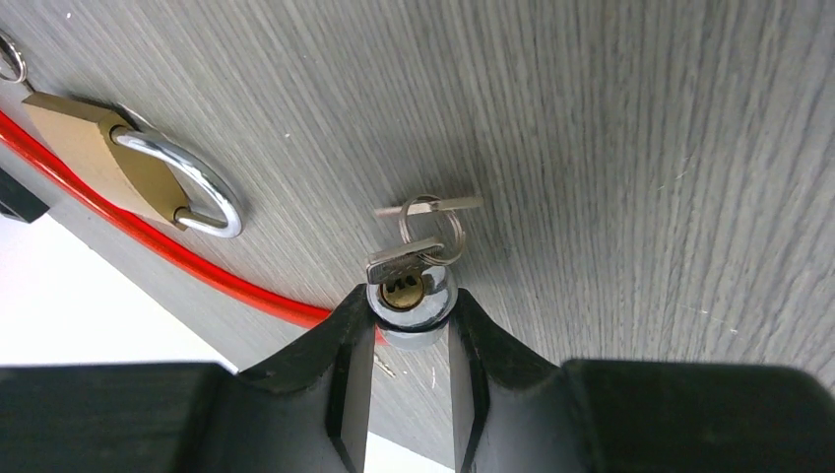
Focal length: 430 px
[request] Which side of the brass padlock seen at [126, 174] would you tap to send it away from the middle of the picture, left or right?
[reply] Right
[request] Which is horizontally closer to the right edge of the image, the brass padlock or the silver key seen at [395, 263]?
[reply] The silver key
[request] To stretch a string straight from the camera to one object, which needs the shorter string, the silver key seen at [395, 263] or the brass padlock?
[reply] The silver key
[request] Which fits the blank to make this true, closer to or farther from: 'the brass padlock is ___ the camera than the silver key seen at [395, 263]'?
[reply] Farther from
